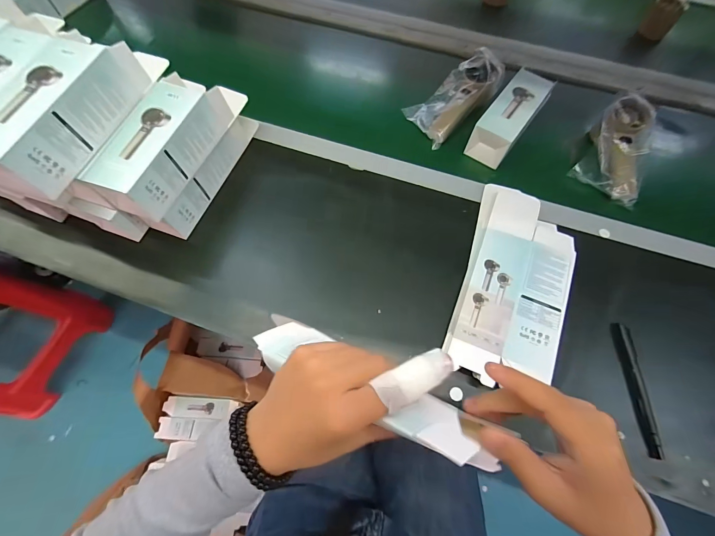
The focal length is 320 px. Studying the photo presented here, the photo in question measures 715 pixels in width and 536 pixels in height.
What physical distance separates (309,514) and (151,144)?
0.482 metres

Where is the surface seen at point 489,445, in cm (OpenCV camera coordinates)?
(8.5, 11.4, 20.5)

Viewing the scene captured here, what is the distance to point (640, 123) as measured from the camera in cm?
49.3

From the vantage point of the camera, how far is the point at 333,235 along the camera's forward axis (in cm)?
48.7

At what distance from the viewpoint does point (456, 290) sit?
42.4cm

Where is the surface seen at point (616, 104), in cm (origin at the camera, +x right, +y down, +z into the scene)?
(41.0, -25.9, 50.4)

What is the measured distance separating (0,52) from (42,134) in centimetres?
12.7

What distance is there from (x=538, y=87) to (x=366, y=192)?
12.82 inches

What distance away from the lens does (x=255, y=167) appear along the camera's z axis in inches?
19.19

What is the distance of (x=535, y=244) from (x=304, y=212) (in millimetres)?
328

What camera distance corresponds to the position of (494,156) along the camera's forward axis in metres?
0.495

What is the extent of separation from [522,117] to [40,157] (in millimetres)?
597

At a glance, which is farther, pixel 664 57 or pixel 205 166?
pixel 664 57

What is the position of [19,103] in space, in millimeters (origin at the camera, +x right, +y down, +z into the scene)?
(-324, -158, 306)

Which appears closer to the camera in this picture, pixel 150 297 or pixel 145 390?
pixel 150 297

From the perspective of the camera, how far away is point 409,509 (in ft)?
1.333

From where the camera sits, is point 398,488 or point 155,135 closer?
point 155,135

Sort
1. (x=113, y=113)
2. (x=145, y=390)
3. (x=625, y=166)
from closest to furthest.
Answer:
1. (x=113, y=113)
2. (x=625, y=166)
3. (x=145, y=390)

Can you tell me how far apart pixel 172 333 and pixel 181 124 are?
782mm

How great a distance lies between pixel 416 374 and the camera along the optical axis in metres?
0.184

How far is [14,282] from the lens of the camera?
2.723 ft

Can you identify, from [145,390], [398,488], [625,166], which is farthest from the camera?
[145,390]

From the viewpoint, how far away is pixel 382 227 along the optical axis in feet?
1.567
